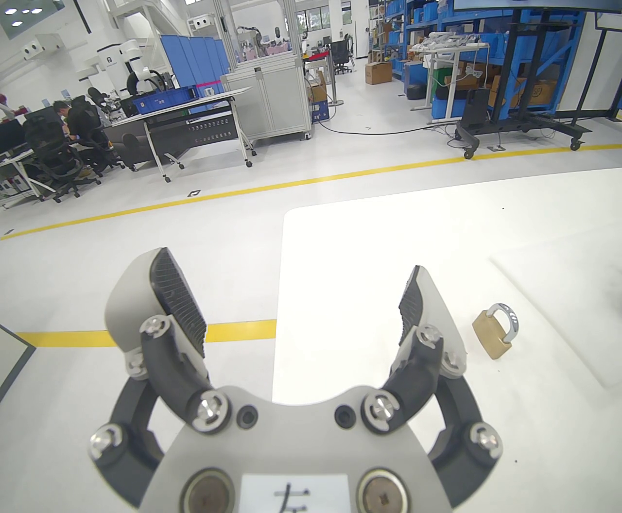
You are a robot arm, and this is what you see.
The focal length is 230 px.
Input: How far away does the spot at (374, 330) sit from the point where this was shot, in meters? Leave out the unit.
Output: 0.298
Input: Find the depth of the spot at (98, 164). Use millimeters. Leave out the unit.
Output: 3902
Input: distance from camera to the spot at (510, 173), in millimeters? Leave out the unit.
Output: 1755
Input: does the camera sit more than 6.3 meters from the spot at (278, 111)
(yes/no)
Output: No.
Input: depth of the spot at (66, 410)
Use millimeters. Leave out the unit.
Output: 1029
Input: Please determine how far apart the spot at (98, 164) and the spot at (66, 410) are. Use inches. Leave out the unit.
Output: 175.7
